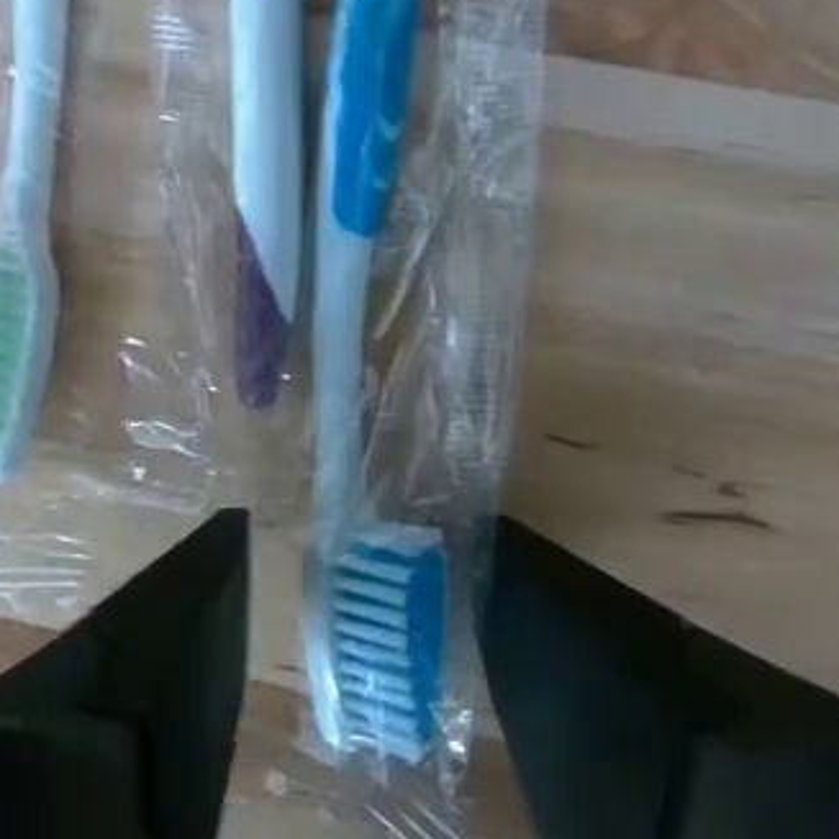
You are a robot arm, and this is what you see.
Up or down in image to aim the gripper at the wrapped toothbrushes at x=355, y=301: up
TCP lateral offset to the blue brush at x=378, y=647 (meters; use signs: + is right): -0.002
sideways move to the wrapped toothbrushes at x=355, y=301 (meters; use signs: + is right): -0.005
hand-cam up/down offset from the tool axis to the blue brush at x=378, y=647 (meters; positive means up): -0.003
